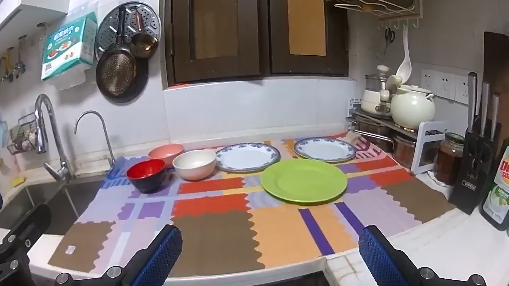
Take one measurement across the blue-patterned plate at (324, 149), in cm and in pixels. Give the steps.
Physical span ≈ 21.4 cm
Edges: (294, 144), (355, 154)
Span in the image = √((355 − 294)² + (154 − 144)²) = 62 px
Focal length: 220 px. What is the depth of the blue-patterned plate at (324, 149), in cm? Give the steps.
Distance from the camera = focal length × physical span / span in the image = 220 × 21.4 / 62 = 75.9 cm
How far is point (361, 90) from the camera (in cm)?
82.7
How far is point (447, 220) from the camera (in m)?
0.355
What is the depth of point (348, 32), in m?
0.775
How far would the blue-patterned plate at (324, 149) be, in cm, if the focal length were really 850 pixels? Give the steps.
Distance from the camera = focal length × physical span / span in the image = 850 × 21.4 / 62 = 293.4 cm
